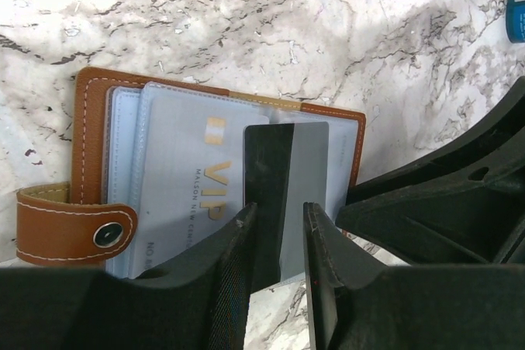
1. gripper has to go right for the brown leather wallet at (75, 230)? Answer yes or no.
No.
